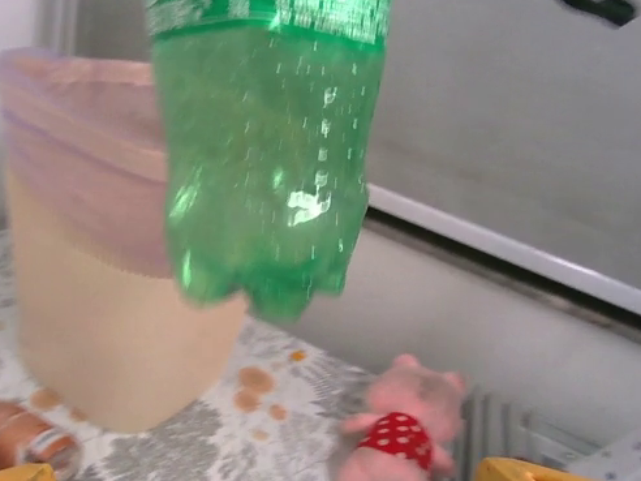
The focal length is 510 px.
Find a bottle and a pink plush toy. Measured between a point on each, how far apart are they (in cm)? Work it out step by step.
Bottle: pixel (269, 68), depth: about 11.7 cm
Pink plush toy: pixel (413, 400), depth: about 56.6 cm
Gap in the image plane: about 24.1 cm
Depth gap = 56.6 - 11.7 = 44.9 cm
Total distance = sqrt(gap in the image plane^2 + depth gap^2) = sqrt(24.1^2 + 44.9^2) = 51.0 cm
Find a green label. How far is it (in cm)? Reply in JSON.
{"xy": [344, 9], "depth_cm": 11.6}
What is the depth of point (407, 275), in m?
0.774
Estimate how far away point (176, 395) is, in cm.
52.0
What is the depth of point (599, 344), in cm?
70.3
